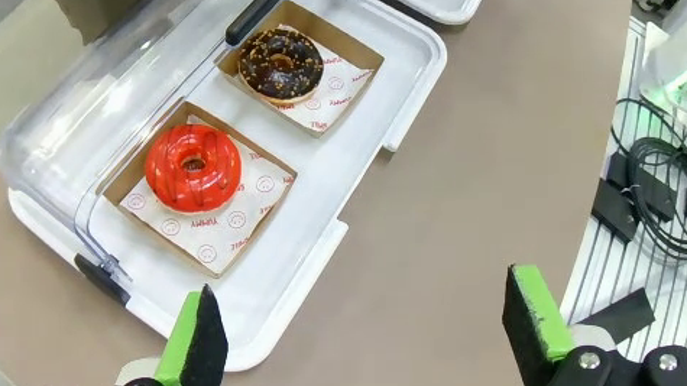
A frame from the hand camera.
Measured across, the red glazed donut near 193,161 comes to 0.09 m.
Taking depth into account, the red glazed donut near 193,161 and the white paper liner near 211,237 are 0.08 m apart.
